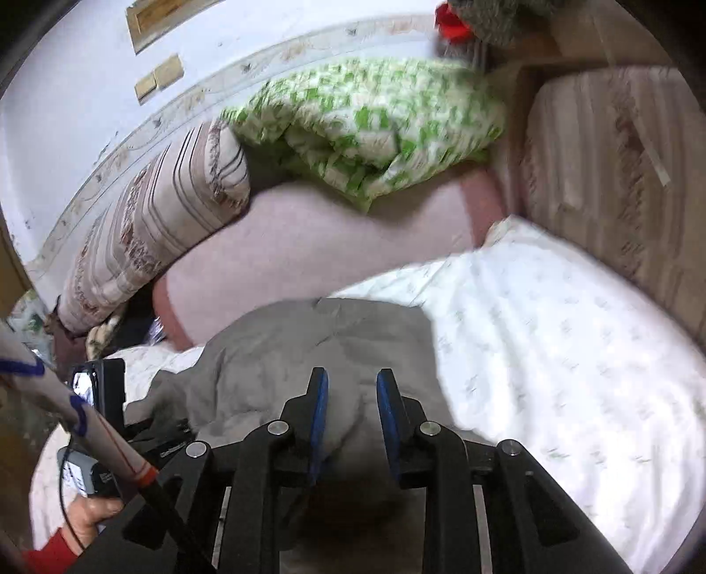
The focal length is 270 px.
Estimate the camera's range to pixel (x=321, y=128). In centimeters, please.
Approximately 33.0 cm
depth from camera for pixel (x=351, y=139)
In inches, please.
Approximately 12.8 in
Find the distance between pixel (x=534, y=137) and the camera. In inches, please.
Approximately 13.7 in
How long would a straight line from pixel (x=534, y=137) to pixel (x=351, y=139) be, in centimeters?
Approximately 35.7 cm
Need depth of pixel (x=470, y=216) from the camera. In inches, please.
Approximately 18.0 in
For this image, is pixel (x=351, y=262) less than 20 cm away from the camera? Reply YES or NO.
NO
